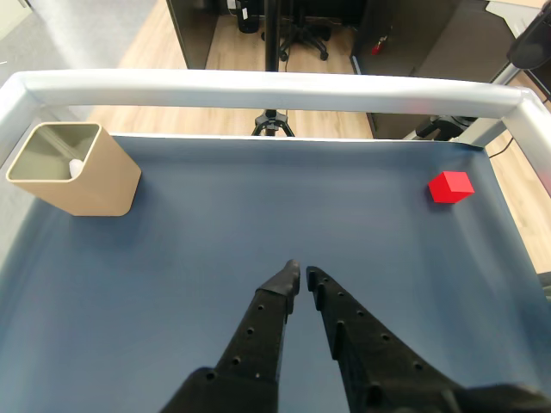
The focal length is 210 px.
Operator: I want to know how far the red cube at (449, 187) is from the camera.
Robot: 0.316 m.
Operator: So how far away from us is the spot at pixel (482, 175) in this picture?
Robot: 0.358 m.
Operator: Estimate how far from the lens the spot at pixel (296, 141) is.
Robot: 0.375 m.
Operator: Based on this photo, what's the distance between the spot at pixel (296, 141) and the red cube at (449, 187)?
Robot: 0.245 m.
